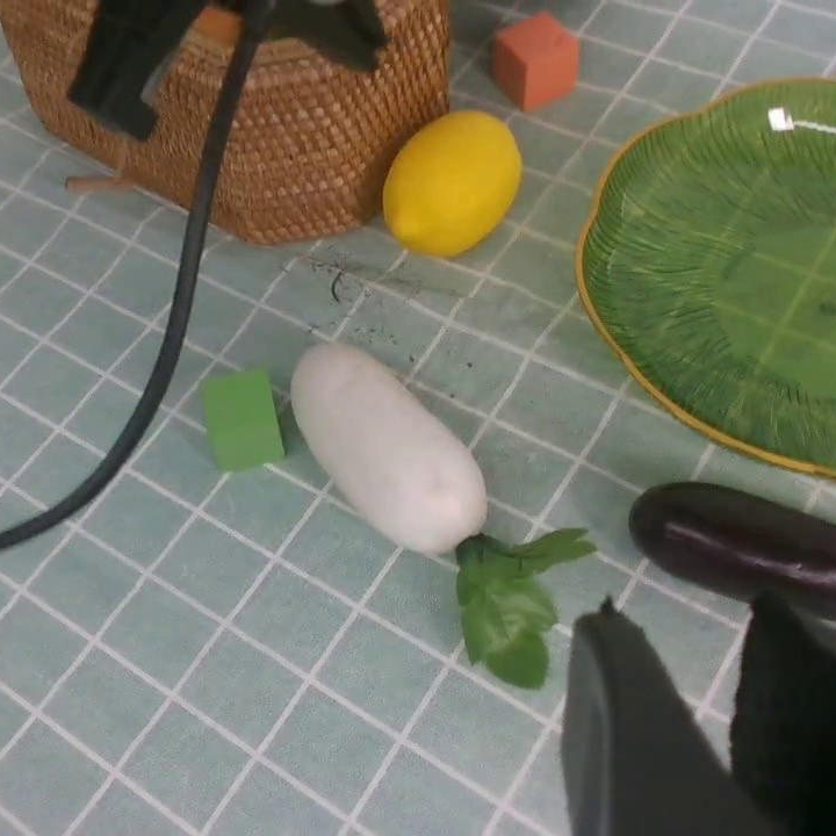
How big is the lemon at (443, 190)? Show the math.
Real span: about 8.1 cm
Edges: (396, 238), (507, 128)
Span in pixels = sqrt((507 - 396)^2 + (238 - 128)^2) = 156 px
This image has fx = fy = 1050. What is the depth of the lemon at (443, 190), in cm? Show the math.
Depth = focal length * real span / span in pixels = 1050 * 8.1 / 156 = 54.5 cm
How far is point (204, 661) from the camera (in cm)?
48.3
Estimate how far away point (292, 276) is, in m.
0.599
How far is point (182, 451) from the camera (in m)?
0.547
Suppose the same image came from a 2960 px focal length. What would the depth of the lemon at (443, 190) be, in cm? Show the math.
Depth = focal length * real span / span in pixels = 2960 * 8.1 / 156 = 153.7 cm
